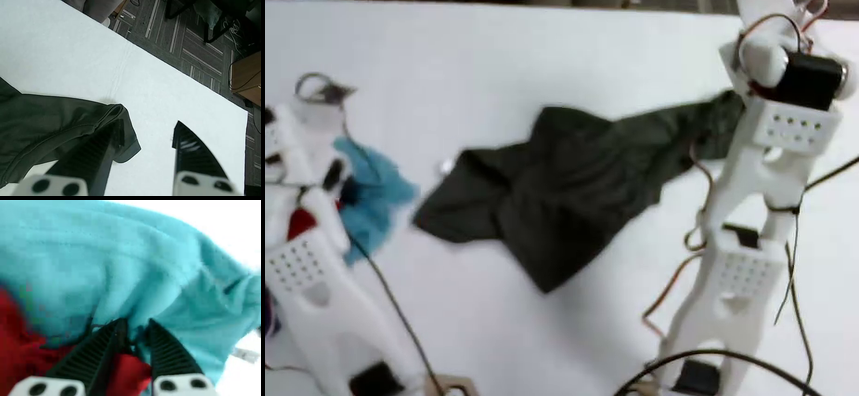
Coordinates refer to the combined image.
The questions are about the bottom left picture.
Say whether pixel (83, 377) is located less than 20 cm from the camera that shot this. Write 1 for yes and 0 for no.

1

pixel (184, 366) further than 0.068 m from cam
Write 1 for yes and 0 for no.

1

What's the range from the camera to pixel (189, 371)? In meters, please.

0.083

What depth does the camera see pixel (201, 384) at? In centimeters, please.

7.5

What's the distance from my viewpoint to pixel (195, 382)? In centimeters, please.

7.6

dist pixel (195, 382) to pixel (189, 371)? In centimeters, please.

0.7

